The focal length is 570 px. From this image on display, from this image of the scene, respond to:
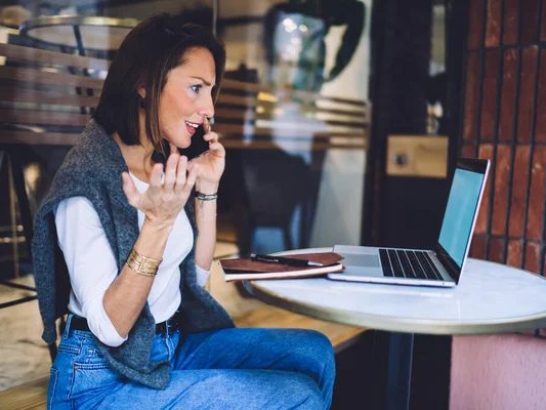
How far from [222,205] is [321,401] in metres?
1.94

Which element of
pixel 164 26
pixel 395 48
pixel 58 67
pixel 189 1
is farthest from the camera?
pixel 395 48

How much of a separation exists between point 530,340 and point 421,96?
1.58 metres

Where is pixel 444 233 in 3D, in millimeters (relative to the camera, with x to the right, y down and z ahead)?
(435, 72, 1443)

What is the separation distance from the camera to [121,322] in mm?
1047

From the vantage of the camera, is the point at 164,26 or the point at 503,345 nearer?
the point at 164,26

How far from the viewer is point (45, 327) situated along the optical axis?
1177mm

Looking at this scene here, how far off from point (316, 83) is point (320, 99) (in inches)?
5.7

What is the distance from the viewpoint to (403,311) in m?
1.00

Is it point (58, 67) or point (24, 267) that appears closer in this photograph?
point (58, 67)

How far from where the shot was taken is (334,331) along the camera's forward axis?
2.56m

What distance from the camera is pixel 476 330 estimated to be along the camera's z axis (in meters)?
0.96

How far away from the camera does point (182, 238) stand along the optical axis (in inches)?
52.1

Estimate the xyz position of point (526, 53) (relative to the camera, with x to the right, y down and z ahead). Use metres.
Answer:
(0.86, -0.52, 1.94)

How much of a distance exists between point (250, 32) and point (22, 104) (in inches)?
70.0

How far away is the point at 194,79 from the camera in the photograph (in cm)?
129

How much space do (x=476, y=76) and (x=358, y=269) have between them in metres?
1.13

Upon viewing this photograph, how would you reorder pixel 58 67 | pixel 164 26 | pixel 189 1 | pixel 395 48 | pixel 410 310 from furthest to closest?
pixel 395 48
pixel 189 1
pixel 58 67
pixel 164 26
pixel 410 310

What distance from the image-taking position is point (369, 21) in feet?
10.6

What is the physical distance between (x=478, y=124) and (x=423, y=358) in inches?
37.4

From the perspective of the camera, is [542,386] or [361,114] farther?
[361,114]

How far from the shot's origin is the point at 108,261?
1.09 meters

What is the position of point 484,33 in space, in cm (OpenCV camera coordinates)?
(75, -61, 203)
